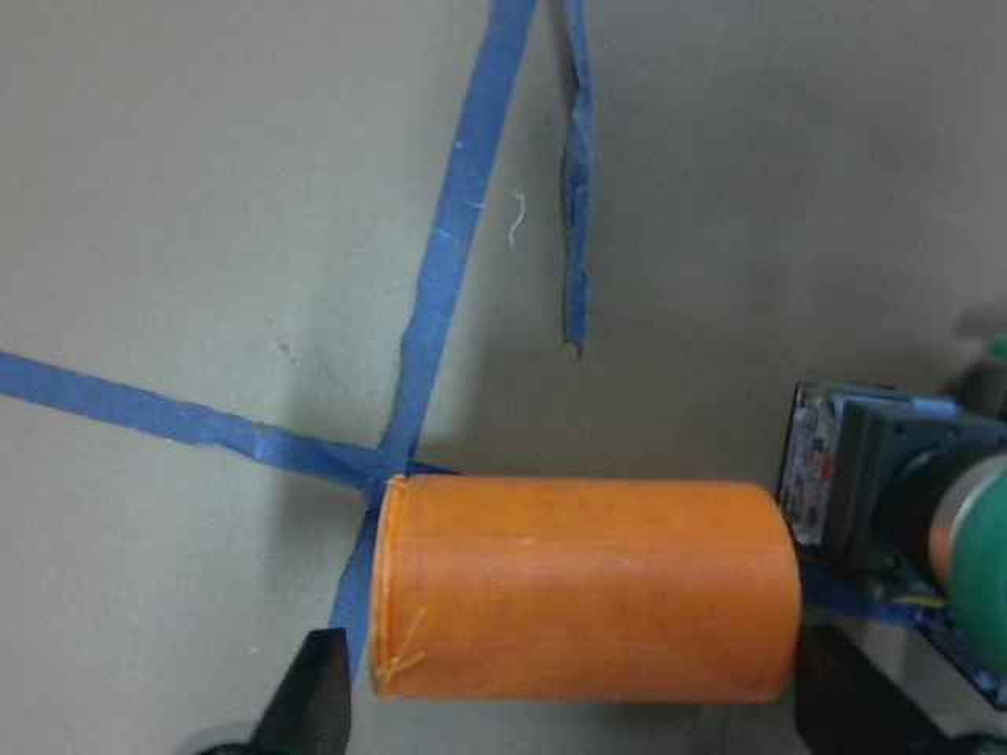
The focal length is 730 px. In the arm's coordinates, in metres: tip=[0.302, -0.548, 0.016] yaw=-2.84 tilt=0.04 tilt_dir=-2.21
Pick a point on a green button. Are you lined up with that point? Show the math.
Green button: pixel (979, 549)
Spot straight below the gripper: (564, 641)
Error right in the picture ≈ 0.053 m
Error up in the picture ≈ 0.037 m
Picture right, in the arm's axes = (cos(yaw), sin(yaw)) = (cos(-2.84), sin(-2.84)) = (-0.955, -0.297)
Picture up, in the arm's axes = (-sin(yaw), cos(yaw)) = (0.297, -0.955)
Move = error right × picture right + error up × picture up = 0.053 × (-0.955, -0.297) + 0.037 × (0.297, -0.955) = (-0.040, -0.051) m
Goal = tip + move = (0.302, -0.548) + (-0.040, -0.051) = (0.262, -0.599) m
Distance to move = √((-0.040)² + (-0.051)²) = 0.065 m
Lined up (within 0.02 m)? 0.065 ≥ 0.02, so no
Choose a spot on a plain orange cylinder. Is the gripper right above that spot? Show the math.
Plain orange cylinder: pixel (582, 585)
Spot straight below the gripper: (564, 641)
Error right in the picture ≈ 0.002 m
Error up in the picture ≈ 0.020 m
Picture right, in the arm's axes = (cos(yaw), sin(yaw)) = (cos(-2.84), sin(-2.84)) = (-0.955, -0.297)
Picture up, in the arm's axes = (-sin(yaw), cos(yaw)) = (0.297, -0.955)
Move = error right × picture right + error up × picture up = 0.002 × (-0.955, -0.297) + 0.020 × (0.297, -0.955) = (0.004, -0.020) m
Goal = tip + move = (0.302, -0.548) + (0.004, -0.020) = (0.306, -0.568) m
Distance to move = √(0.004² + (-0.020)²) = 0.02040 m
Lined up (within 0.02 m)? 0.02040 ≥ 0.02, so no
